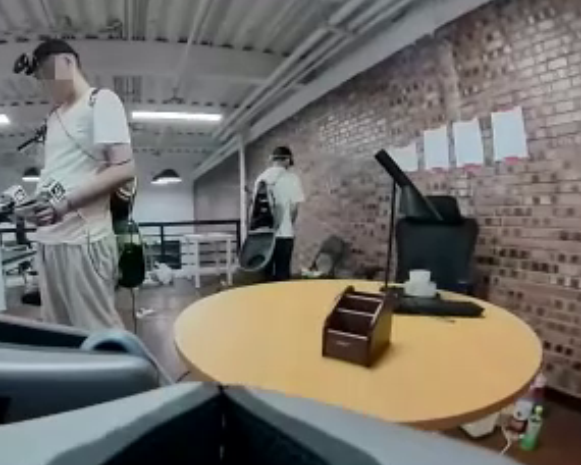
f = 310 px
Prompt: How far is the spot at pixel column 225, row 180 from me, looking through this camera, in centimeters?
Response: about 533.8 centimeters

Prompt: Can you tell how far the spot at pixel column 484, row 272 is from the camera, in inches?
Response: about 76.0 inches

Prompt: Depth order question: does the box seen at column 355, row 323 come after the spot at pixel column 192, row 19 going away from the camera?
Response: no

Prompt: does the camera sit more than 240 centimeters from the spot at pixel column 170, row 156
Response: yes

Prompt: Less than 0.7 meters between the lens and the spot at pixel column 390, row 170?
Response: no

